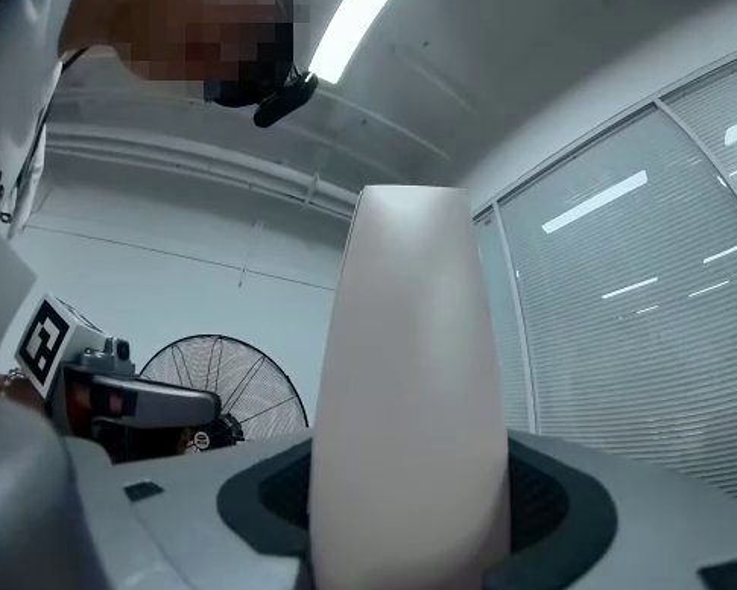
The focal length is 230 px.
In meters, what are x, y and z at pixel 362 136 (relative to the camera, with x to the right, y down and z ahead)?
(-0.115, -1.704, 2.240)

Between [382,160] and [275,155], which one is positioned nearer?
[275,155]

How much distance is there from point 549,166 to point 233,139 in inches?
105.19

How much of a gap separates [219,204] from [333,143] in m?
1.21

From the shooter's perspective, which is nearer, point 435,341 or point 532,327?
point 435,341

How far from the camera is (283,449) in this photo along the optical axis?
0.227 ft

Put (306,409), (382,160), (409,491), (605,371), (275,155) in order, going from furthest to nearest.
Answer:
(382,160) → (275,155) → (306,409) → (605,371) → (409,491)

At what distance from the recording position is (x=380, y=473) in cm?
6.1

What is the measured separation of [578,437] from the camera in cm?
59.4

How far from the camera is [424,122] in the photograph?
6.329 feet

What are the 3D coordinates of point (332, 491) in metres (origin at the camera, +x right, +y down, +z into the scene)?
(-0.014, 0.063, 0.061)

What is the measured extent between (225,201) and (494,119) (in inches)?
97.02

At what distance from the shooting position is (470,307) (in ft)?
0.29

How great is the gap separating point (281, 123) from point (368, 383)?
251.5 centimetres

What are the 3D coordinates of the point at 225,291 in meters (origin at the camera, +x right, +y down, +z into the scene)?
(-1.172, -0.042, 1.790)

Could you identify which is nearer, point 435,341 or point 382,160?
point 435,341

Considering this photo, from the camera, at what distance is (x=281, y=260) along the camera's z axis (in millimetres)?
2080

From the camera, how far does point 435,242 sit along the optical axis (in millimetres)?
106

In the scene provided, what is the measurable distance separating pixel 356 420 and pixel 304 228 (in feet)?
7.91

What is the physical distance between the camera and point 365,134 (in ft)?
7.28

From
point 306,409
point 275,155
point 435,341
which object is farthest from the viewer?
point 275,155

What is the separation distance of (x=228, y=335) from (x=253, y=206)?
4.070 ft

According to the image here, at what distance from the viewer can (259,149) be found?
2.08m
